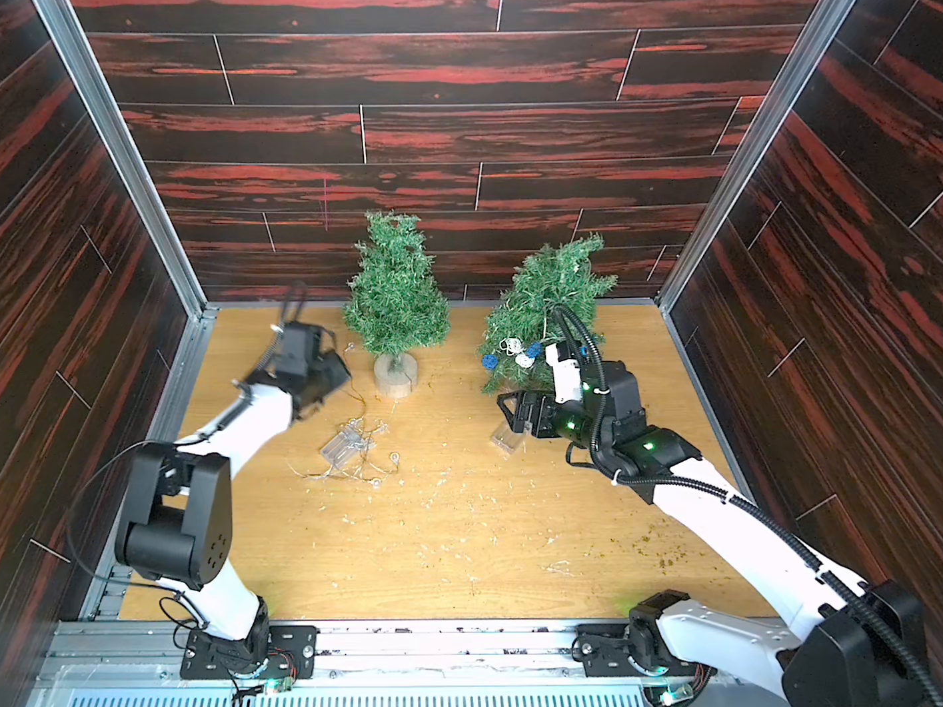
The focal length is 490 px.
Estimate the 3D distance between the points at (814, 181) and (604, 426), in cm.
59.0
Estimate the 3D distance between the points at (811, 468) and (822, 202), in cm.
43.1
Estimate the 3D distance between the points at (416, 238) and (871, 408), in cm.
70.2
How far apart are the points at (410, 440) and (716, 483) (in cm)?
55.7
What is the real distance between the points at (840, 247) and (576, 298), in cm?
39.8
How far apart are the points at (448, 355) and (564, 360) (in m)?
0.43
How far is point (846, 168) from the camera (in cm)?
74.0
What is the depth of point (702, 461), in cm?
55.1
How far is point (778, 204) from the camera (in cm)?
87.8
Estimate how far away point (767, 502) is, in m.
0.91
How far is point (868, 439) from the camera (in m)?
0.71
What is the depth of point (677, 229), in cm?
109.1
